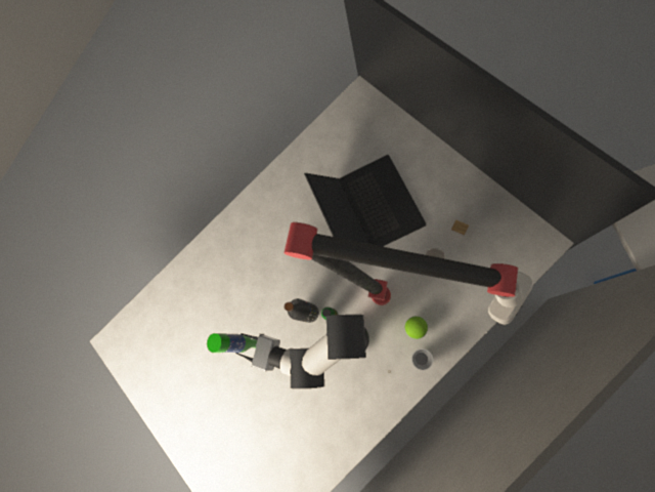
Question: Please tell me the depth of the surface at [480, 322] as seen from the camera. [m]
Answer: ~1.48 m

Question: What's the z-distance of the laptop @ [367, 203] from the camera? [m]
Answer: ~1.65 m

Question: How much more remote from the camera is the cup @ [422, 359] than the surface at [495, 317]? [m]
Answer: ~0.46 m

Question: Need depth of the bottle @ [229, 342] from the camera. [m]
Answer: ~1.27 m

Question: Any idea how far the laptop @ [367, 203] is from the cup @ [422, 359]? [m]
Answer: ~0.63 m

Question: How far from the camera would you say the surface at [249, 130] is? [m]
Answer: ~2.79 m

